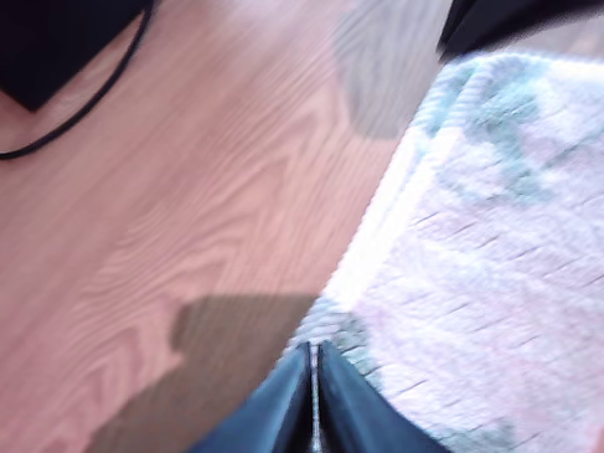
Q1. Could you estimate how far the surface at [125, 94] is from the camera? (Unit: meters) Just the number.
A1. 0.373

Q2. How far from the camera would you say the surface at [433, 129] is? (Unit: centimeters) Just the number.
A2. 33.1

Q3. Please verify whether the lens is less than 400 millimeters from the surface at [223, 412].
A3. Yep.

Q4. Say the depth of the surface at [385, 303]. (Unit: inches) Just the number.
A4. 11.3

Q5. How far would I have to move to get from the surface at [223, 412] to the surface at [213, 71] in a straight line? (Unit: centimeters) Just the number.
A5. 21.8

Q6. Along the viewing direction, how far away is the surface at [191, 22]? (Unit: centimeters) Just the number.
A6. 39.4

